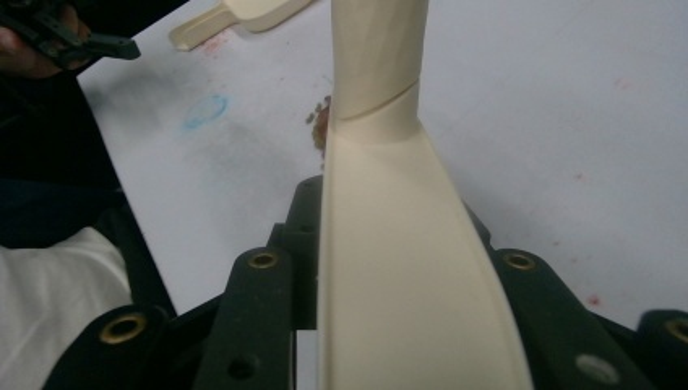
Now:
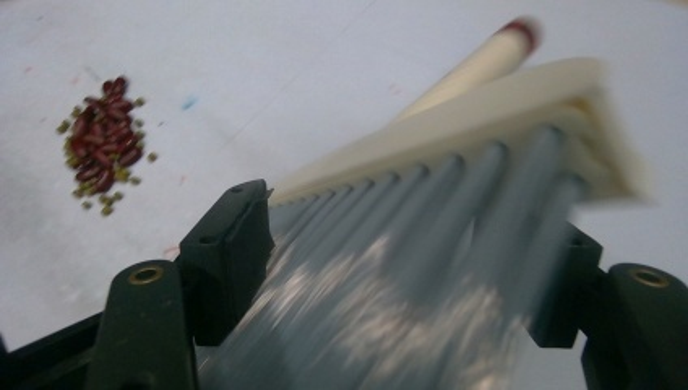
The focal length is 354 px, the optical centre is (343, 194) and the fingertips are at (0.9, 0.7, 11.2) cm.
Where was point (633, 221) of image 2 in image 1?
out of view
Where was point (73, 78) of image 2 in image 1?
[314, 83]
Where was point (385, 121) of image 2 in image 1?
[612, 113]
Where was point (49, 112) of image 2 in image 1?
[298, 108]
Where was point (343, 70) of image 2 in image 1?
[559, 68]
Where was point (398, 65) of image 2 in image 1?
[625, 60]
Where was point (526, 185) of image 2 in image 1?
out of view
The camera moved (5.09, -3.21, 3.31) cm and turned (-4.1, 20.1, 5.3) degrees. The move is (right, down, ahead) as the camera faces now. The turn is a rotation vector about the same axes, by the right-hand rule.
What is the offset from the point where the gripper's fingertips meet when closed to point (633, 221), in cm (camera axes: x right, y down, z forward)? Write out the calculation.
In image 1: out of view, so can't triangulate
Depth ≈ 18.3 cm
Right of the camera ≈ 15.2 cm
Down from the camera ≈ 1.4 cm
Offset = (right, down, depth) - fingertips = (15.2, 1.4, 18.3) - (0.9, 0.7, 11.2) = (14.3, 0.7, 7.1) cm
Between the fingers? no
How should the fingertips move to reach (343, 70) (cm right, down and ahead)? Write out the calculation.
In image 1: (559, 68)
Lens distortion: small
Without the rotation = (559, 68) rotated by (4.1, -20.1, -5.3) degrees = (406, 44)
Parallax in x = 406 - 343 = 63 px
Pixels from centre = 406 - 343 = 63 px
Depth = (focal length · move right - pixels from centre · move ahead) / parallax = (354 · 5.09 - 63 · 3.31) / 63 = (1801.86 - 208.53) / 63 = 1593.33 / 63 = 25.3 cm
Right of the camera = (x - centre x) · depth / focal length = (343 - 343) · 25.3 / 354 = 0.0 cm
Down from the camera = (y - centre y) · depth / focal length = (70 - 194) · 25.3 / 354 = -8.9 cm
Offset = (right, down, depth) - fingertips = (0.0, -8.9, 25.3) - (0.9, 0.7, 11.2) = (-0.9, -9.6, 14.1) cm
Between the fingers? no
